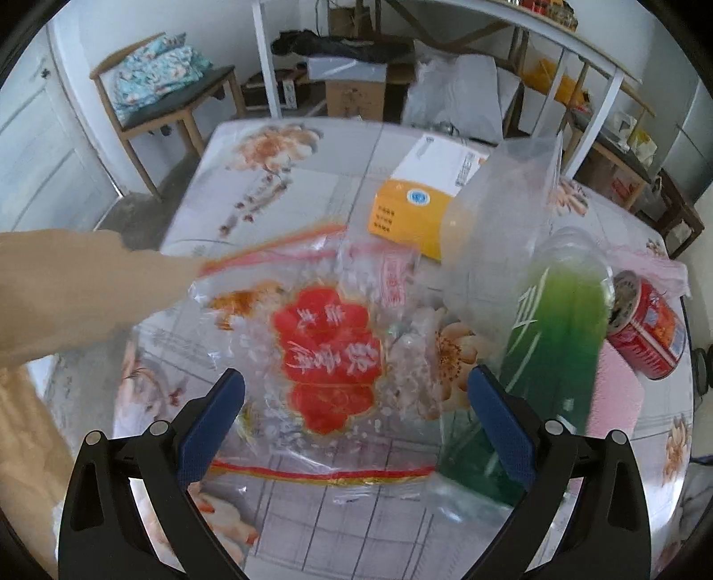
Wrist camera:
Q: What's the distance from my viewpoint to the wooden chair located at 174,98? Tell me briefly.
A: About 58.8 cm.
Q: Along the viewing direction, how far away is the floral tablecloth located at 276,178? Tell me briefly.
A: 22.8 cm from the camera.
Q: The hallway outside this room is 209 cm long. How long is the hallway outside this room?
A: 209 cm long
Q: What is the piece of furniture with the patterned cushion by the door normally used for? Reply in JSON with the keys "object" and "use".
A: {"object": "chair", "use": "sitting on"}
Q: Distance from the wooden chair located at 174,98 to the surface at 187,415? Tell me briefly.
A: Approximately 102.1 cm.
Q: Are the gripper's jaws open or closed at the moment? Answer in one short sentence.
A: The gripper's jaws are open.
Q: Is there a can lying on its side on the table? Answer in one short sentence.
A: Yes, a red can is lying on its side on the table.
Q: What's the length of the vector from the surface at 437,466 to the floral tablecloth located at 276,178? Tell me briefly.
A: Estimated: 25.4 cm.
